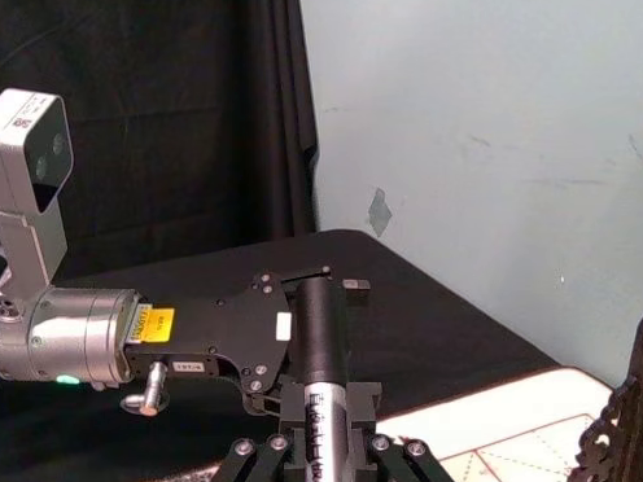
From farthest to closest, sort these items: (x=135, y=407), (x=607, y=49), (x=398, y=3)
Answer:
(x=398, y=3) > (x=607, y=49) > (x=135, y=407)

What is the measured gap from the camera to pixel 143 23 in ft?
2.521

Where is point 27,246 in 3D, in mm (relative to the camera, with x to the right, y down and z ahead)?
(-141, 3, 239)

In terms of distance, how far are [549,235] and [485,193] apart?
90 mm

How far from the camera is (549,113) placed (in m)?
0.443

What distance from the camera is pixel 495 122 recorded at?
50.5 cm

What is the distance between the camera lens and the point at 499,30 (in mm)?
476

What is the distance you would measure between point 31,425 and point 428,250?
18.55 inches

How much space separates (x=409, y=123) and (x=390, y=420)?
1.240 feet

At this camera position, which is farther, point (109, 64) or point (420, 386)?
point (109, 64)

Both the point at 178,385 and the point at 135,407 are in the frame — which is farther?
the point at 178,385

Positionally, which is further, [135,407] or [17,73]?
[17,73]

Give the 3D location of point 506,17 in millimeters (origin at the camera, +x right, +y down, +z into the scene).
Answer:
(167, -203, 465)

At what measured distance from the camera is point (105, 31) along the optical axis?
0.743m

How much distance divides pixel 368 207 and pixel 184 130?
1.103 feet

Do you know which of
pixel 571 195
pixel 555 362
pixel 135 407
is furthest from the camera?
pixel 555 362

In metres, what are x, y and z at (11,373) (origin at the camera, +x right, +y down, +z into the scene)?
(-0.182, 0.078, 0.291)

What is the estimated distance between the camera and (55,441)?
0.406 metres

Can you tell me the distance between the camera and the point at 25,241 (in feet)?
0.773

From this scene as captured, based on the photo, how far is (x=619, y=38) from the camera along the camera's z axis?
373 mm

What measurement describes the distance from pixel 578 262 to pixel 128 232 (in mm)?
678

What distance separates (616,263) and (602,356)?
0.276ft

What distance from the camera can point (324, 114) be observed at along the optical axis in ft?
2.897
